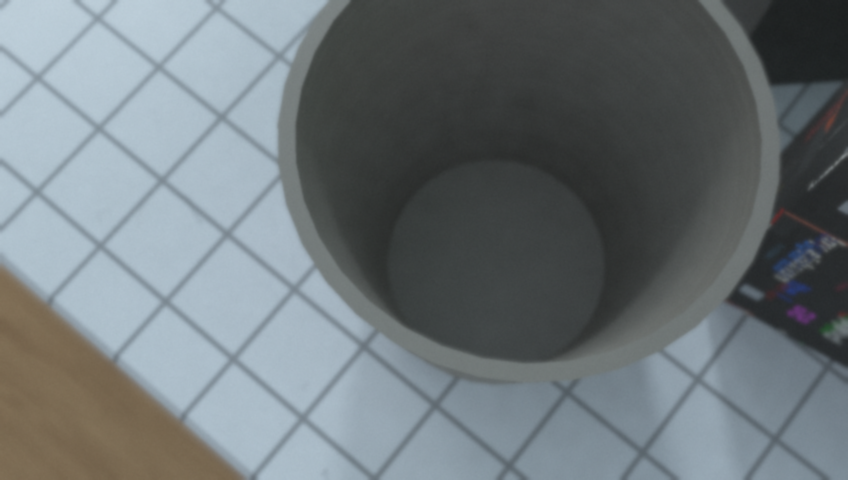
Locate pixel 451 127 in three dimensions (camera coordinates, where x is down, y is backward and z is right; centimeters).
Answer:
(-2.6, -24.1, 0.6)

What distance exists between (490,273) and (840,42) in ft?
0.324

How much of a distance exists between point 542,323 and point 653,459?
0.040 metres

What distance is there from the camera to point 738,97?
0.591 ft

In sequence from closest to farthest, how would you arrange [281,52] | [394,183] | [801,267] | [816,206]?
[816,206]
[801,267]
[394,183]
[281,52]

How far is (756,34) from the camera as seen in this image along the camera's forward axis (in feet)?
0.789

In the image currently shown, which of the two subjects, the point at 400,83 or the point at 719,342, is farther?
the point at 719,342

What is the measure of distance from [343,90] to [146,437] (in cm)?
96.0

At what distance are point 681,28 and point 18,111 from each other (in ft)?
0.558

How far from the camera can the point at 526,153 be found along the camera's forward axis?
254mm

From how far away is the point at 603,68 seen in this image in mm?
213

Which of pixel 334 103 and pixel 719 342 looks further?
pixel 719 342

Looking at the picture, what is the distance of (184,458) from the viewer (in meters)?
1.079

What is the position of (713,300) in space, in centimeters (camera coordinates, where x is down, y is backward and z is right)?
(1.0, -16.5, 4.6)

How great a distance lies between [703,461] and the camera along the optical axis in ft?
0.798

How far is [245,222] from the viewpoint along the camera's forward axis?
0.852 ft

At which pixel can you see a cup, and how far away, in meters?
(529, 175), 0.259 meters

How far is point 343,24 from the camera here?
0.183 metres
